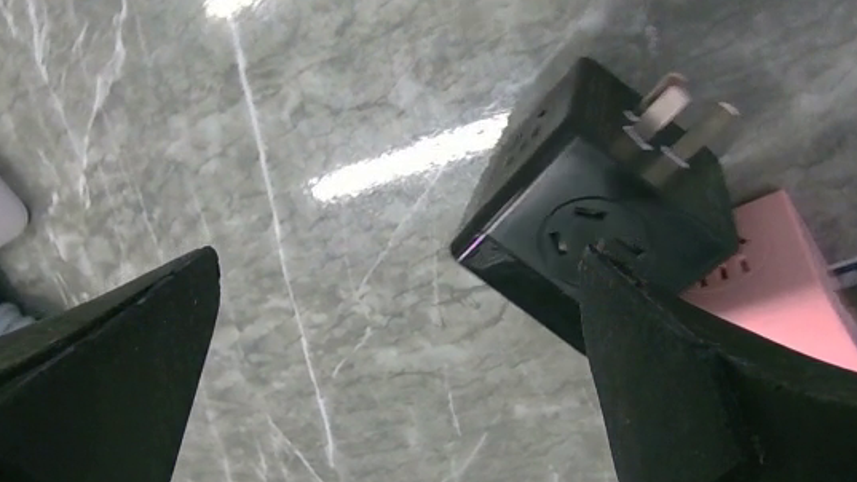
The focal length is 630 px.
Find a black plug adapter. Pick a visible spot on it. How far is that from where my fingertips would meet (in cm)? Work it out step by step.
Where the fingertips would meet: pixel (394, 264), depth ≈ 14.9 cm
Black plug adapter: pixel (599, 166), depth ≈ 16.4 cm
Ahead = object depth - fingertip depth = 16.4 - 14.9 = 1.5 cm
Right of the fingertips ≈ 5.3 cm
Down from the fingertips ≈ -2.4 cm
Total distance = √(ahead² + right² + down²) = √(1.5² + 5.3² + (-2.4)²) = 6.0 cm
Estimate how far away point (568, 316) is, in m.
0.189
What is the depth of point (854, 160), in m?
0.200
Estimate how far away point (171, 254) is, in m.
0.319
